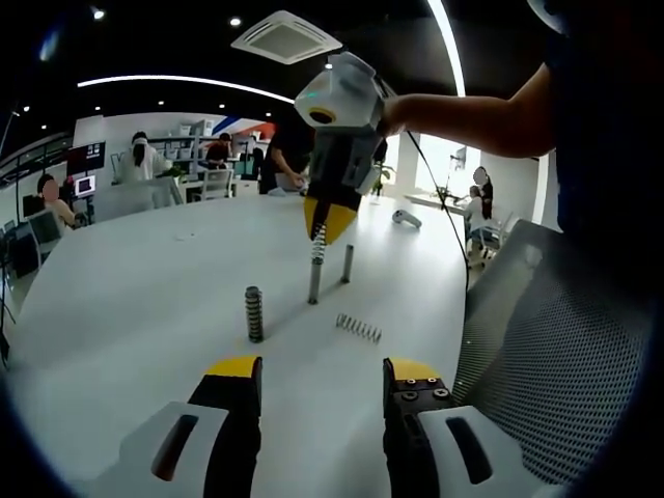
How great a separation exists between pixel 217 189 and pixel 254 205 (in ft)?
7.947

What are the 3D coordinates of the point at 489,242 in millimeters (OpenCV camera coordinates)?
(2292, -226, 2525)

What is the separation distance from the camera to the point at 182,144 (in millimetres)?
3792

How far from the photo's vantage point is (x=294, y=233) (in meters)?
0.567

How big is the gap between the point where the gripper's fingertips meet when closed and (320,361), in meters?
0.080

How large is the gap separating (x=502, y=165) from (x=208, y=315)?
5.506 m

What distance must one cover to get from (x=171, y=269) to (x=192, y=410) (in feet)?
1.136

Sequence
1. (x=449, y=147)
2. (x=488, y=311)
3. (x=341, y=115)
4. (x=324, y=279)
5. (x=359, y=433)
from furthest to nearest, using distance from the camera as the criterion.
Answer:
(x=449, y=147), (x=324, y=279), (x=488, y=311), (x=341, y=115), (x=359, y=433)

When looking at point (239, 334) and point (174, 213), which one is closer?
point (239, 334)

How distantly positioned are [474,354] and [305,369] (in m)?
0.191

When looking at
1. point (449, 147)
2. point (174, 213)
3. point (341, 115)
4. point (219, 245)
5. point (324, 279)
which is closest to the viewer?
point (341, 115)

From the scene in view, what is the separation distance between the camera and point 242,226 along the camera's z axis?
59.2 centimetres

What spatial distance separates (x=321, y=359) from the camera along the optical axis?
18.8cm

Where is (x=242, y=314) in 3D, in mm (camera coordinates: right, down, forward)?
(-101, 66, 235)

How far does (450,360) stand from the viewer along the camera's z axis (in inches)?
7.41

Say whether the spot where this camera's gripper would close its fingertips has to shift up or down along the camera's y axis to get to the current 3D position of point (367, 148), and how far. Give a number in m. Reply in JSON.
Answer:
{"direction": "up", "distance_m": 0.170}

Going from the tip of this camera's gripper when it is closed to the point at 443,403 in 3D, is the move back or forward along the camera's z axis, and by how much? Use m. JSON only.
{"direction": "back", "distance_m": 0.055}

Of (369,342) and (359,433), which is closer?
(359,433)

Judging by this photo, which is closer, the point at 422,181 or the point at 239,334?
the point at 239,334

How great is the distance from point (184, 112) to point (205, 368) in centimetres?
593.0

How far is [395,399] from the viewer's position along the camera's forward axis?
0.222 feet

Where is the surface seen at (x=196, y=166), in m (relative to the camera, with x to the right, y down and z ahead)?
(-3.091, -2.141, 4.139)

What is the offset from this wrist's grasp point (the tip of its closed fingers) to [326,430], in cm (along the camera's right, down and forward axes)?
(-0.5, 6.3, 0.5)

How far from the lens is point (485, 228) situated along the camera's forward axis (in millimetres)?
2491

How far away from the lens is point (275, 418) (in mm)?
124

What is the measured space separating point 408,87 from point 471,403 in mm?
4910

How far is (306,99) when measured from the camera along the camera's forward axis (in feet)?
0.538
